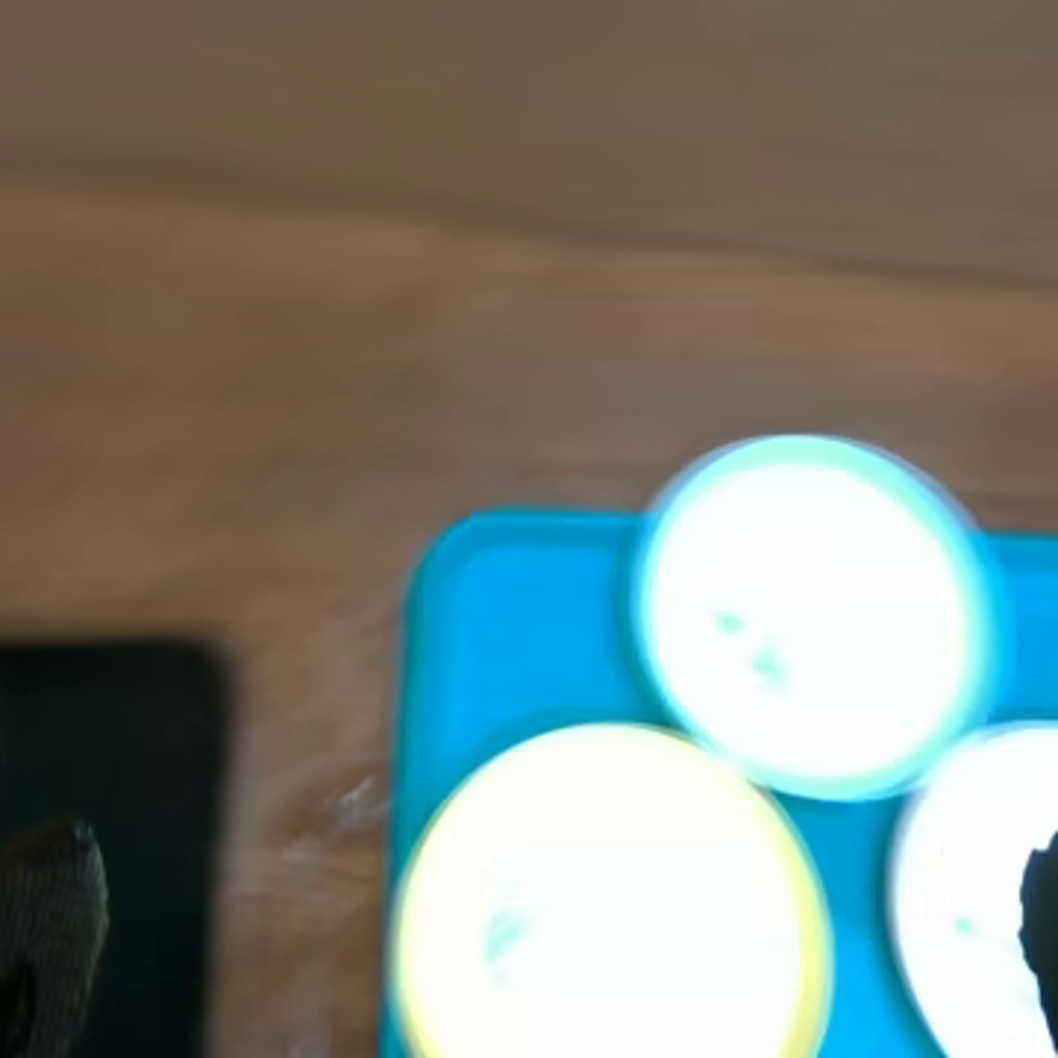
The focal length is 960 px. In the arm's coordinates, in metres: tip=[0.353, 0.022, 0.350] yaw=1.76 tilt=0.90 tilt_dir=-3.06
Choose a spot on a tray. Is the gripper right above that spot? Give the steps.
Tray: pixel (509, 621)
Going straight down, the gripper lands at: (447, 952)
Offset right in the image ≈ 0.023 m
Offset up in the image ≈ 0.156 m
Image right, in the arm's axes = (cos(yaw), sin(yaw)) = (cos(1.76), sin(1.76)) = (-0.188, 0.982)
Image up, in the arm's axes = (-sin(yaw), cos(yaw)) = (-0.982, -0.188)
Move = offset right × image right + offset up × image up = 0.023 × (-0.188, 0.982) + 0.156 × (-0.982, -0.188) = (-0.158, -0.007) m
New position = tip + move = (0.353, 0.022) + (-0.158, -0.007) = (0.195, 0.015) m
Distance to move = √((-0.158)² + (-0.007)²) = 0.158 m
Lined up (within 0.02 m)? 0.158 ≥ 0.02, so no
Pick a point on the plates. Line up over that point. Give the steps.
Plates: pixel (815, 615)
Going straight down, the gripper lands at: (447, 952)
Offset right in the image ≈ 0.182 m
Offset up in the image ≈ 0.165 m
Image right, in the arm's axes = (cos(yaw), sin(yaw)) = (cos(1.76), sin(1.76)) = (-0.188, 0.982)
Image up, in the arm's axes = (-sin(yaw), cos(yaw)) = (-0.982, -0.188)
Move = offset right × image right + offset up × image up = 0.182 × (-0.188, 0.982) + 0.165 × (-0.982, -0.188) = (-0.196, 0.148) m
New position = tip + move = (0.353, 0.022) + (-0.196, 0.148) = (0.157, 0.170) m
Distance to move = √((-0.196)² + 0.148²) = 0.246 m
Lined up to begin with (within 0.02 m)? 0.246 ≥ 0.02, so no
